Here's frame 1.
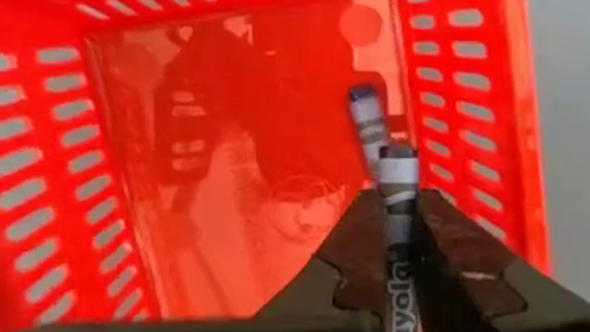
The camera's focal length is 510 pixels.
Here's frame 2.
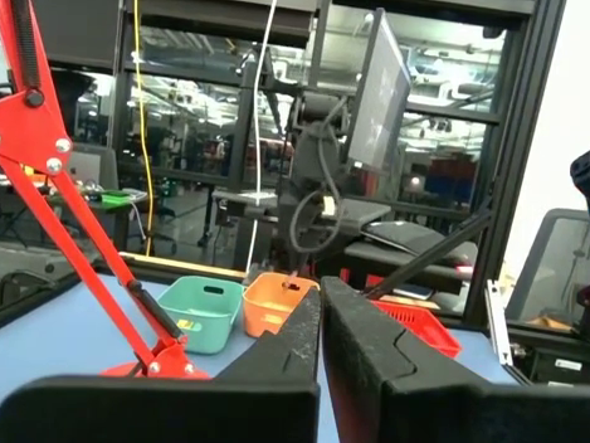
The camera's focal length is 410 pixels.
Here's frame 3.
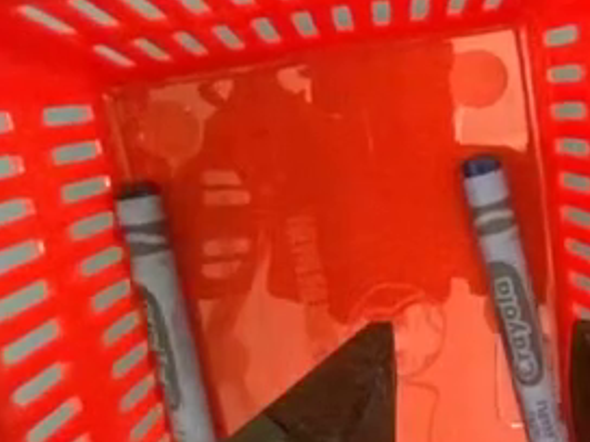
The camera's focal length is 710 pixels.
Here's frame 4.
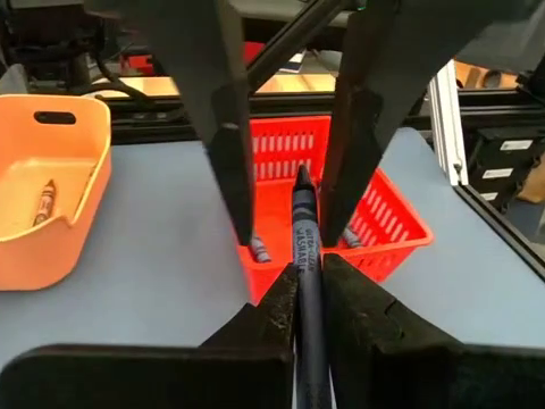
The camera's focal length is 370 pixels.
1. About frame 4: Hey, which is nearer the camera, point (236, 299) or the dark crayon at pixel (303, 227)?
The dark crayon at pixel (303, 227), I think.
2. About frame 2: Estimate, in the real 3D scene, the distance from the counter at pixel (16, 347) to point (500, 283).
Close to 771 mm.
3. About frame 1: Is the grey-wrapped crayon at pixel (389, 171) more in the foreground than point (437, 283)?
no
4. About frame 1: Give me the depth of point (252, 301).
Looks like 163 mm.
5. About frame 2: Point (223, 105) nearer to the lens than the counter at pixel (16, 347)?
no
